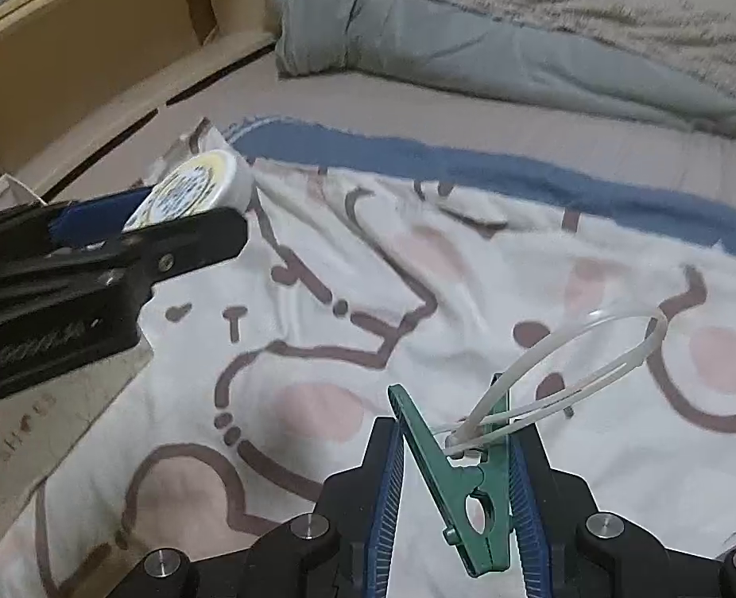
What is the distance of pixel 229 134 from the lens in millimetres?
603

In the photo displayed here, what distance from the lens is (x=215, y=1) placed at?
958 millimetres

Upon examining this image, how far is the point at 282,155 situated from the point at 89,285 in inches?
17.31

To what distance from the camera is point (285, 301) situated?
0.374 metres

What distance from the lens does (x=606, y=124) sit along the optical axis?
0.505m

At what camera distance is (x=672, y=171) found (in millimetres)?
418

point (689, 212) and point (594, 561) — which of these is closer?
point (594, 561)

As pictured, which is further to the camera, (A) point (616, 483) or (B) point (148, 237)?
(A) point (616, 483)

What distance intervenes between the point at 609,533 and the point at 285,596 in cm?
5.3

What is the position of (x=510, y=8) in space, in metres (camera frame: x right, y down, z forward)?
(0.173, -0.390, 0.551)

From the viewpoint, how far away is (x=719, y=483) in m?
0.195

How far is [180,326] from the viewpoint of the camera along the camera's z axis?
0.385 meters

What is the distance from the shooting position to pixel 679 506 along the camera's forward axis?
0.195 m

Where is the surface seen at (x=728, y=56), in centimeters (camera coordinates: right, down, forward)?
(40.5, -29.4, 40.7)

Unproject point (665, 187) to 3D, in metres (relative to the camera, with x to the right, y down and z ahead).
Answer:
(0.282, -0.111, 0.401)

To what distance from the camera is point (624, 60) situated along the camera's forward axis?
484mm

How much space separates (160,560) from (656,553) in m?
0.083

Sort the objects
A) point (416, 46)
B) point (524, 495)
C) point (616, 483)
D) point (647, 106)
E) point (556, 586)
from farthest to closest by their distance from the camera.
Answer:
point (416, 46), point (647, 106), point (616, 483), point (524, 495), point (556, 586)

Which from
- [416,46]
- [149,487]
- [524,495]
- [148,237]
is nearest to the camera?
[524,495]

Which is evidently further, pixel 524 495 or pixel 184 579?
pixel 524 495

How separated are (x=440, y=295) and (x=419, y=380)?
0.067m

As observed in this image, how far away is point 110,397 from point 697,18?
2.366ft

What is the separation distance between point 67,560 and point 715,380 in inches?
16.77
